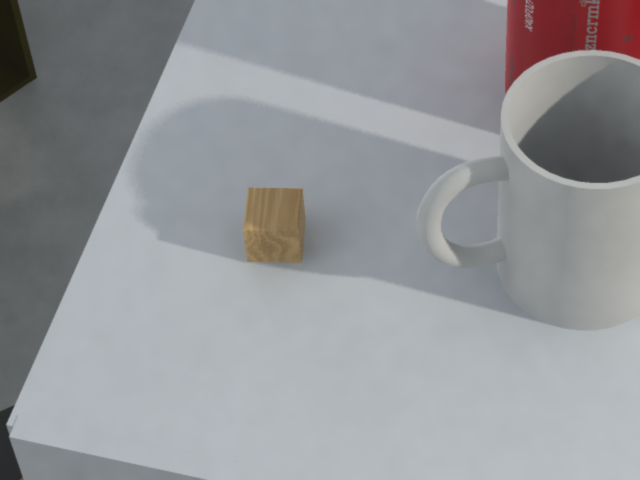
gripper aperture needed for the block near (274, 225)? A rough figure will do.

26 mm

Depth to the block near (274, 225), please. A rough figure will do.

805 mm

distance the block near (274, 225) and the mug near (549, 217)
A rough figure will do.

127 mm

